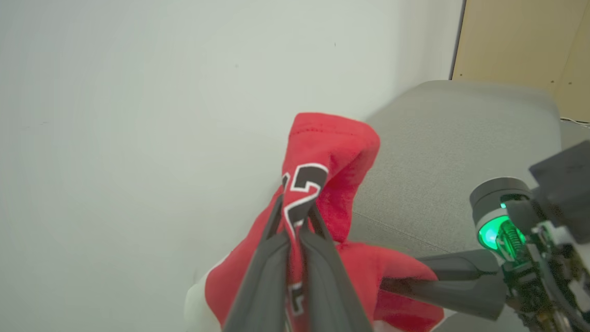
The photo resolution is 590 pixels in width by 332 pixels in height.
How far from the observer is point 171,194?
494mm

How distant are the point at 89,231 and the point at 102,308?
0.16 metres

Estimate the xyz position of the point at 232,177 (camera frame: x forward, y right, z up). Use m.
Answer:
(0.590, -0.143, -0.026)

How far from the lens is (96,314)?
1.479 ft

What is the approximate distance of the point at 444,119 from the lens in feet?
2.43

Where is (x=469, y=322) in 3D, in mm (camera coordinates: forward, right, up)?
(411, 292, -263)

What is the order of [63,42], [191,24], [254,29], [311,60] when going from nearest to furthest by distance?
[63,42]
[191,24]
[254,29]
[311,60]

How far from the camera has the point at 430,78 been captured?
133.6 cm

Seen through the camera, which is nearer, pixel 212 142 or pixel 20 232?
pixel 20 232

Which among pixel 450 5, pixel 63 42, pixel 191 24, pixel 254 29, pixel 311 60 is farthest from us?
pixel 450 5

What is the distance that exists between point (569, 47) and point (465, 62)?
1.599 ft

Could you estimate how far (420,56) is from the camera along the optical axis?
1.14m

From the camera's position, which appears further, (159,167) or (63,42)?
(159,167)

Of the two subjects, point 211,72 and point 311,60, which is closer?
point 211,72

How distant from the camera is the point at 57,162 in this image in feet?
1.14

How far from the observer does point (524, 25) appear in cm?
129.0

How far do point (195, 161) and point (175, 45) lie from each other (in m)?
0.21

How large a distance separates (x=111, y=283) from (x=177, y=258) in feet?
0.40

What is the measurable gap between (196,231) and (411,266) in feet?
1.65

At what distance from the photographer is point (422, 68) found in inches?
47.01

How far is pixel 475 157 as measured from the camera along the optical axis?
22.22 inches

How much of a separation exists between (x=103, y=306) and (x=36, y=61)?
1.365 ft

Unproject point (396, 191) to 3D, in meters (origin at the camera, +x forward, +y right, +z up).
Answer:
(0.522, 0.209, -0.051)
